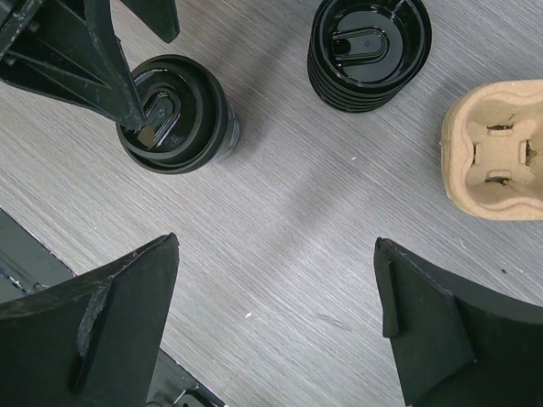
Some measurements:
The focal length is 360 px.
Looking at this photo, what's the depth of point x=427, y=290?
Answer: 9.3 centimeters
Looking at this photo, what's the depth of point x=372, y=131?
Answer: 34.3 centimeters
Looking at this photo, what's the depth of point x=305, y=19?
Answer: 34.6 centimeters
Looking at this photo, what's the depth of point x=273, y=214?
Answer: 36.6 centimeters
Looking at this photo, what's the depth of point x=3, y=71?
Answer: 18.0 centimeters
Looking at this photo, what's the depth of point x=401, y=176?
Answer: 34.2 centimeters
